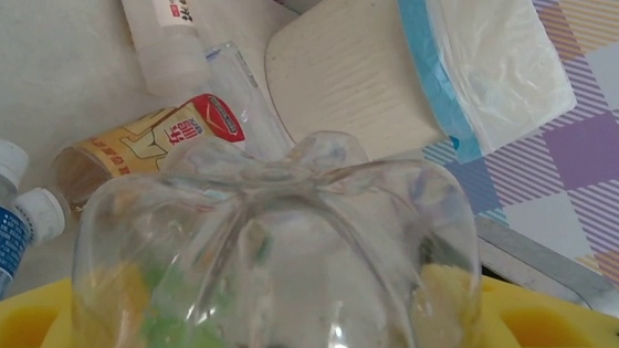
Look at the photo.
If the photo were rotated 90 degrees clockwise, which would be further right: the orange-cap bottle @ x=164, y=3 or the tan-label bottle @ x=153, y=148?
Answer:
The orange-cap bottle
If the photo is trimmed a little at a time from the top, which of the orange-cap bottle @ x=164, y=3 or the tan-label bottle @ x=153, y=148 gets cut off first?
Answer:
The orange-cap bottle
